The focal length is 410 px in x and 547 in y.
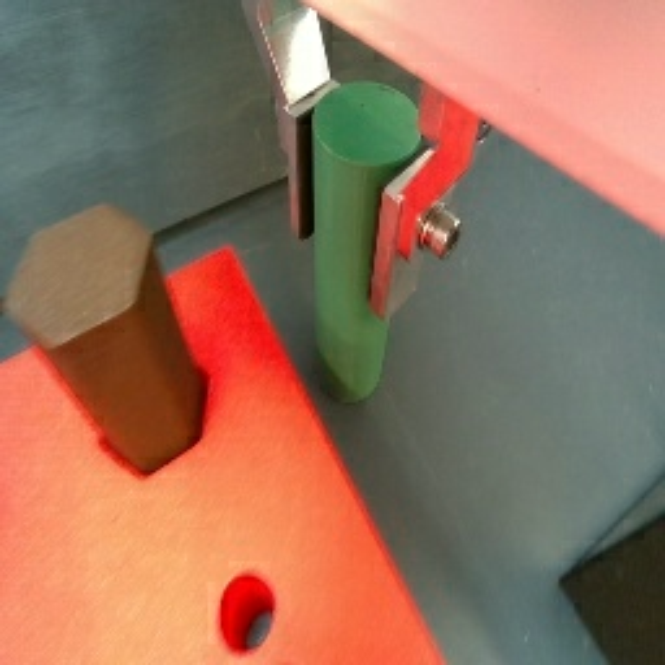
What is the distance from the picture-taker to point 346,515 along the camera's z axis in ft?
0.39

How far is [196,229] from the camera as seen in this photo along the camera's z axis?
23.9cm

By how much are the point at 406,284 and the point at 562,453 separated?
0.10m

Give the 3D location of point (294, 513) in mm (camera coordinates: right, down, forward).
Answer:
(-9, 39, 118)

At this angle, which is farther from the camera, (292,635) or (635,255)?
(635,255)

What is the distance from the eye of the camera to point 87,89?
0.21m

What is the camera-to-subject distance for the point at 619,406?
0.19m

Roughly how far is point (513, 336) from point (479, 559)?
8.9 cm

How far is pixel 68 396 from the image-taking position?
0.13 metres

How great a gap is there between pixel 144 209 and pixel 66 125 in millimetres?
47

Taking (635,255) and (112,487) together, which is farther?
(635,255)

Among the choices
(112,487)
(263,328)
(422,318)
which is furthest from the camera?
(422,318)

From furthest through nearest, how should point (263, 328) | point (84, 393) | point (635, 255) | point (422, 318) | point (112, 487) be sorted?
1. point (635, 255)
2. point (422, 318)
3. point (263, 328)
4. point (112, 487)
5. point (84, 393)

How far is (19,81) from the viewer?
0.20m

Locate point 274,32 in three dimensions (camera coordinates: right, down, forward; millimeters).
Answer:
(-15, -66, 117)

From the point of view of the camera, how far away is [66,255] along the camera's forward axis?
0.09 metres

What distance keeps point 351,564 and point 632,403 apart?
0.530ft

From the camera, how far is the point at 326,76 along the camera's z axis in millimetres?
130

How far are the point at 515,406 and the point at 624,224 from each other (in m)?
0.13

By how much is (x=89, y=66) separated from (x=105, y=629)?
201 mm

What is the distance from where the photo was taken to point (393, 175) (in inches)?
4.47

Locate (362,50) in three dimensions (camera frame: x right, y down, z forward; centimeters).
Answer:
(2.4, -13.5, 25.5)

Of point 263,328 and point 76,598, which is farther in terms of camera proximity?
point 263,328
